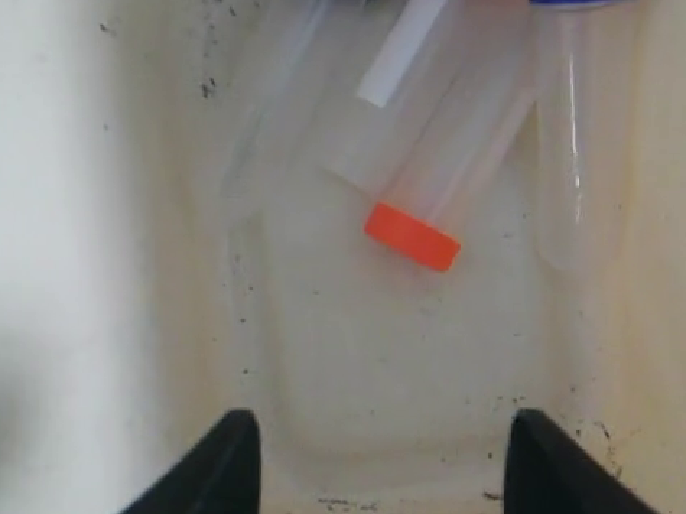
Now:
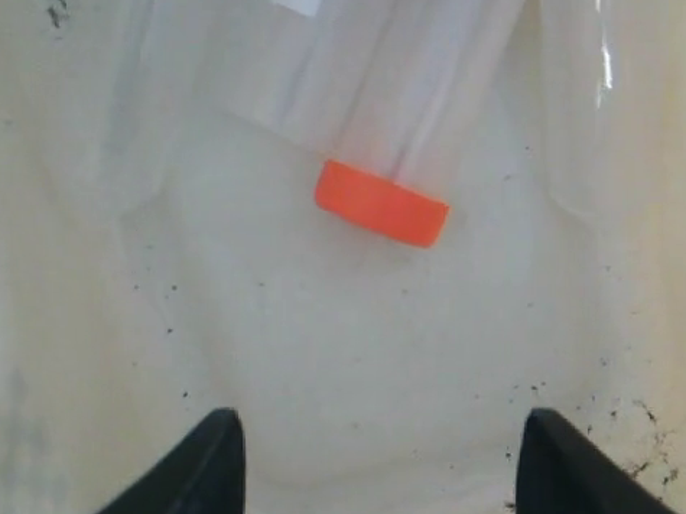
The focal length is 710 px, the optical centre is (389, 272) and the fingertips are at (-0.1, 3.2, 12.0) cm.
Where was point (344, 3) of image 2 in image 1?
[405, 101]
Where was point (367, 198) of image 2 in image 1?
[403, 231]
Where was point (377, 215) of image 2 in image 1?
[408, 244]
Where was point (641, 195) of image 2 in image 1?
[606, 257]
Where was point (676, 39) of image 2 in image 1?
[630, 143]
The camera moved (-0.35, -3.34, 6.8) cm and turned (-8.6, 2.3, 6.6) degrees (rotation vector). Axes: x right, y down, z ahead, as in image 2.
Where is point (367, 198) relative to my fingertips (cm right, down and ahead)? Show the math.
Same point in image 1: (403, 231)
Lens distortion: small
Corrected for the turn = (403, 231) rotated by (8.6, -2.3, -6.6) degrees = (363, 123)
Shift in y = 123 - 198 = -75 px
Pixels from centre = 123 - 272 = -149 px
Depth = (focal length × move down - pixels from centre × move ahead) / shift = (710 × (-3.34) - (-149) × 6.8) / (-75) = (-2371.4 - (-1013.2)) / (-75) = -1358.2 / (-75) = 18.1 cm
Right of the camera = (x - centre x) × depth / focal length = (367 - 389) × 18.1 / 710 = -0.6 cm
Down from the camera = (y - centre y) × depth / focal length = (198 - 272) × 18.1 / 710 = -1.9 cm
From the fingertips = (right, down, depth) - fingertips = (-0.6, -1.9, 18.1) - (-0.1, 3.2, 12.0) = (-0.5, -5.1, 6.1) cm
If I closed now, would that point be between the fingertips? no
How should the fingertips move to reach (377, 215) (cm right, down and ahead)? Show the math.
Same point in image 1: (408, 244)
Lens distortion: small
Corrected for the turn = (408, 244) rotated by (8.6, -2.3, -6.6) degrees = (370, 136)
Shift in y = 136 - 215 = -79 px
Pixels from centre = 136 - 272 = -136 px
Depth = (focal length × move down - pixels from centre × move ahead) / shift = (710 × (-3.34) - (-136) × 6.8) / (-79) = (-2371.4 - (-924.8)) / (-79) = -1446.6 / (-79) = 18.3 cm
Right of the camera = (x - centre x) × depth / focal length = (377 - 389) × 18.3 / 710 = -0.3 cm
Down from the camera = (y - centre y) × depth / focal length = (215 - 272) × 18.3 / 710 = -1.5 cm
From the fingertips = (right, down, depth) - fingertips = (-0.3, -1.5, 18.3) - (-0.1, 3.2, 12.0) = (-0.2, -4.7, 6.3) cm
If I closed now, would that point be between the fingertips? no
